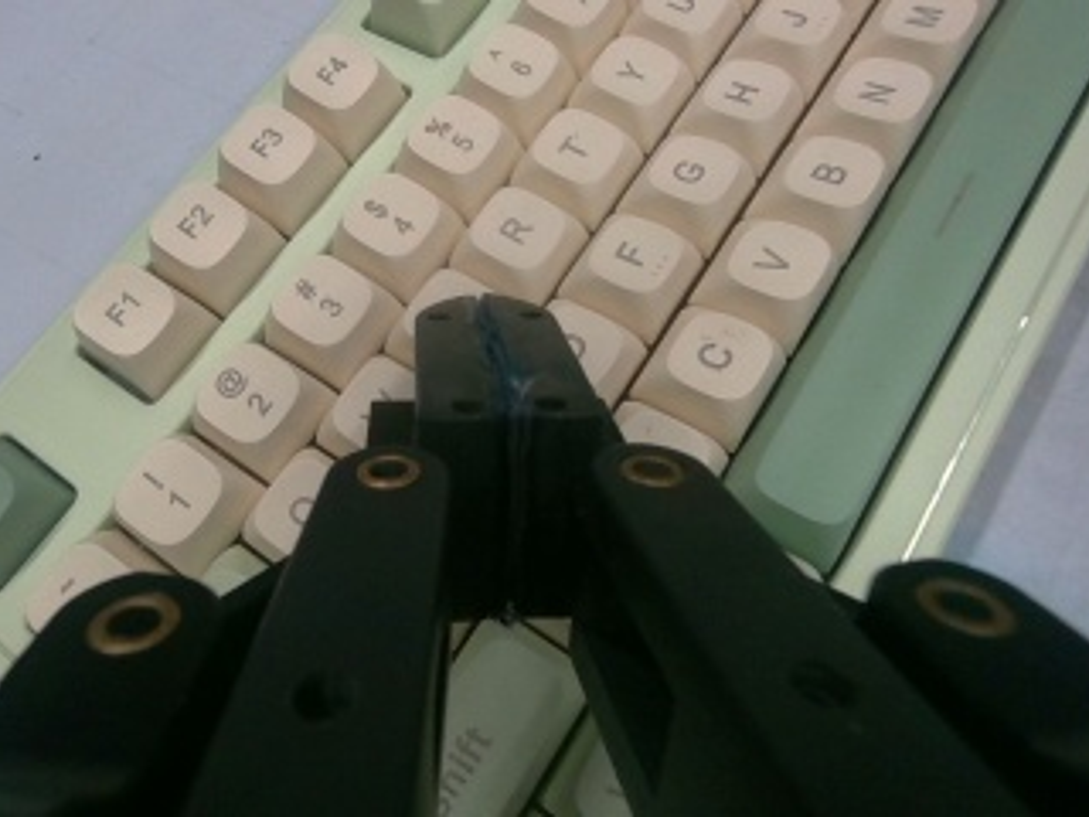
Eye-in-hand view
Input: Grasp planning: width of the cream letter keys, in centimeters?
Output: Probably around 1.6 centimeters.
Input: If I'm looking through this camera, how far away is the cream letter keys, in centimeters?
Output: The depth is 11.6 centimeters.
